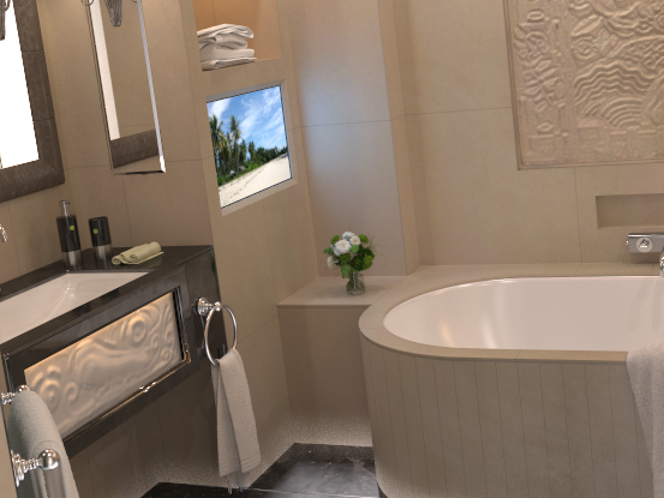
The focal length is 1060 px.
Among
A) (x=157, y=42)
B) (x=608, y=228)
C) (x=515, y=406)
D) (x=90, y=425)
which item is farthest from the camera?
(x=608, y=228)

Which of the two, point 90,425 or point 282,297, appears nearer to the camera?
point 90,425

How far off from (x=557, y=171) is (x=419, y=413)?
1187 millimetres

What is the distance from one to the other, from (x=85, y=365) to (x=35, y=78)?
1062 millimetres

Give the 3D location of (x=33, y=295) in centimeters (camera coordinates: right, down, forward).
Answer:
(-89, 14, 322)

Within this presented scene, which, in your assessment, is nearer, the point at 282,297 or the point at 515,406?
the point at 515,406

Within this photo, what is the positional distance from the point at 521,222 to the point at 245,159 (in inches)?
42.4

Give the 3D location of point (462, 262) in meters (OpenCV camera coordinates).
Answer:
(0.51, 0.05, 4.13)

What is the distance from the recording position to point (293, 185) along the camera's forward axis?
4033 mm

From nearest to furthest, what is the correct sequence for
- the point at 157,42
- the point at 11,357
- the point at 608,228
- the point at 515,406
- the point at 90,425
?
1. the point at 11,357
2. the point at 90,425
3. the point at 515,406
4. the point at 157,42
5. the point at 608,228

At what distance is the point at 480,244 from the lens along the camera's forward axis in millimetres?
4085

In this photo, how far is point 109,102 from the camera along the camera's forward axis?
3.50 metres

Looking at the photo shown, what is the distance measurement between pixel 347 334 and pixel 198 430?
0.61m

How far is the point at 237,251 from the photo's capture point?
3627 millimetres

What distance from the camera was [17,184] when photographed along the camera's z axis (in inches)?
130

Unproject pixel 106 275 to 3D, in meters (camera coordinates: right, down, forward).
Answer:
(-0.70, 0.08, 3.31)

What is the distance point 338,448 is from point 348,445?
4cm

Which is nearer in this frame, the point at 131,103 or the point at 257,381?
the point at 131,103

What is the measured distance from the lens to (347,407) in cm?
388

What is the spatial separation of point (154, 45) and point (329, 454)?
157 centimetres

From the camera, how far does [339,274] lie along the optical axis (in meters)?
3.89

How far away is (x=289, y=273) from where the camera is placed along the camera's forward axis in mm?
3992

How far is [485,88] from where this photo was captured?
3926 mm
